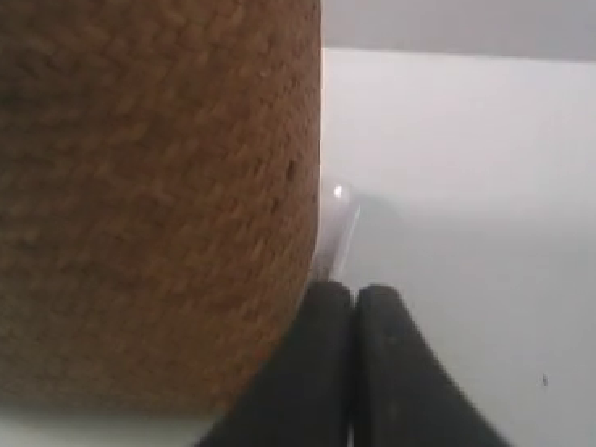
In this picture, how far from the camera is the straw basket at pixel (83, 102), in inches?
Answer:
10.1in
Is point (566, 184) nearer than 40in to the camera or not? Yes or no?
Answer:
Yes
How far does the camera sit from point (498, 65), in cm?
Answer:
67.8cm
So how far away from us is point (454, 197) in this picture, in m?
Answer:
0.500m
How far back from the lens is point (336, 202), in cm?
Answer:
50.0cm
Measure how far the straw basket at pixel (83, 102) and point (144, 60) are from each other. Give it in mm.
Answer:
23mm
